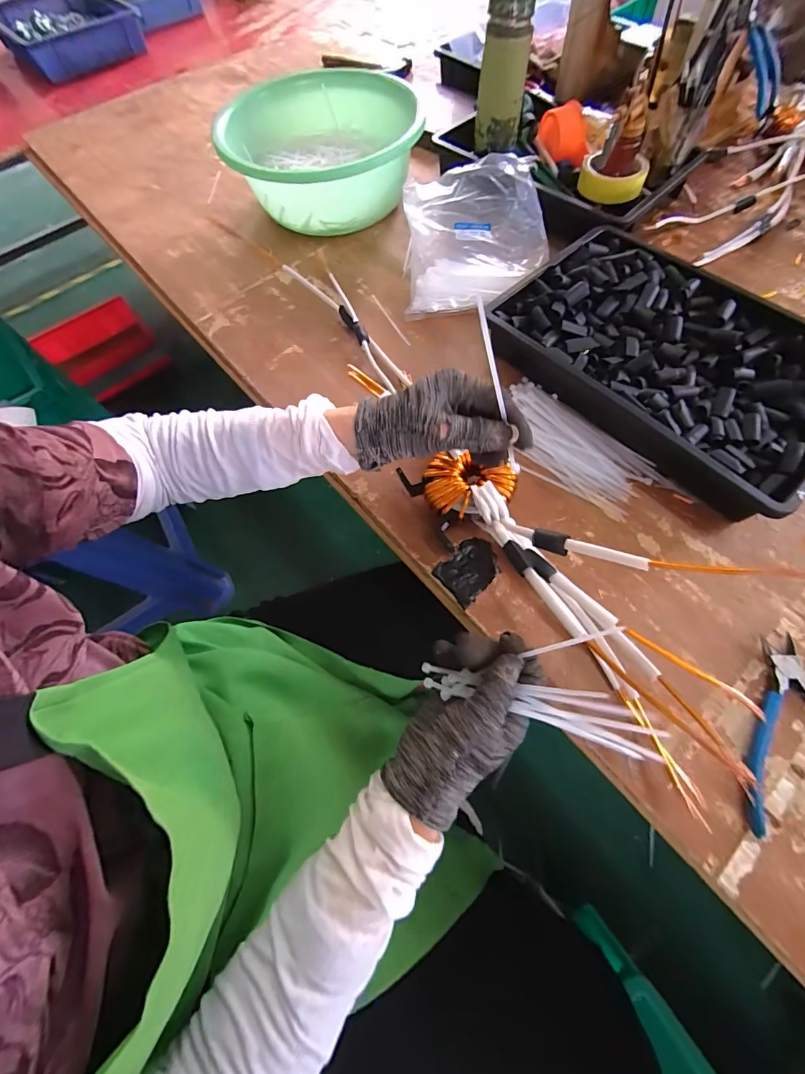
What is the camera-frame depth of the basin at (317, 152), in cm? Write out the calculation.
Edge pixels: (211, 132), (424, 132)
Actual size parallel to the image plane ≈ 34.7 cm
Apparent size = 424 − 211 = 213 px
Focal length ≈ 410 px
Distance from the camera = focal length × actual size / apparent size = 410 × 34.7 / 213 = 66.8 cm
